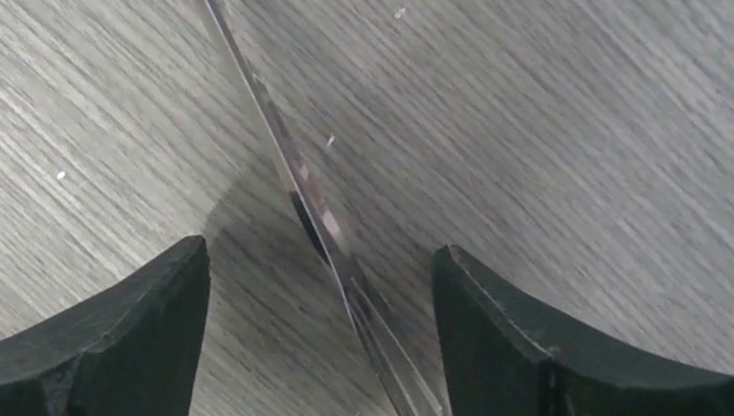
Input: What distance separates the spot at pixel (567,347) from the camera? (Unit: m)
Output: 0.084 m
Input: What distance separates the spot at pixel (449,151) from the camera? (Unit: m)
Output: 0.150 m
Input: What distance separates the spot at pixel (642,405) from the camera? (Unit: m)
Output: 0.053 m
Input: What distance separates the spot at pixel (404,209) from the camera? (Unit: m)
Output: 0.153 m
